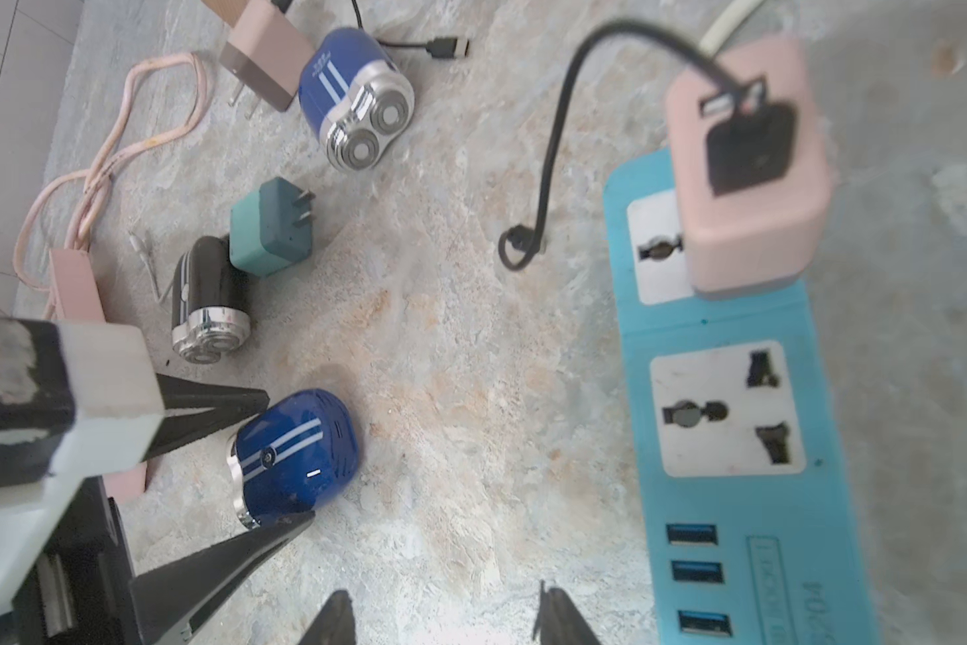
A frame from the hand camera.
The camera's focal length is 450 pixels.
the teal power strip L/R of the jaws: Right.
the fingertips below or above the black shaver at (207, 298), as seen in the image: Below.
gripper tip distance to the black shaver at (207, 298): 0.240 m.
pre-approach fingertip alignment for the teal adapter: Left 0.106 m and up 0.031 m.
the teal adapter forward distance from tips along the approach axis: 0.194 m.
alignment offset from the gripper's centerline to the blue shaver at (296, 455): Left 0.072 m and down 0.048 m.
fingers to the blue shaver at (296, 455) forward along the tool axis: 0.108 m.
